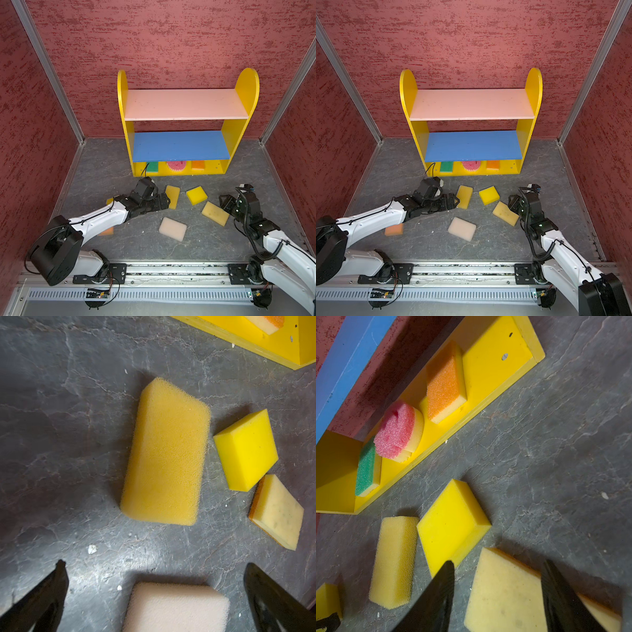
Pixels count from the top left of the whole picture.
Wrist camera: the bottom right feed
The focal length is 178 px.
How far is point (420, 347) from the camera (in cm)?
45.5
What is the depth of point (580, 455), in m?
0.16
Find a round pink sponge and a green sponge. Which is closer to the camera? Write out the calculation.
Round pink sponge: pixel (395, 430), depth ≈ 29.6 cm
Green sponge: pixel (367, 469), depth ≈ 37.6 cm
Compare the depths: 29.6 < 37.6
Answer: round pink sponge
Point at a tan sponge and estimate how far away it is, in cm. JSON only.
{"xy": [505, 595], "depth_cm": 15.1}
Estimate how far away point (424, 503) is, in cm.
28.6
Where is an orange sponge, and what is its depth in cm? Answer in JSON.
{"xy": [444, 385], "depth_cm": 27.3}
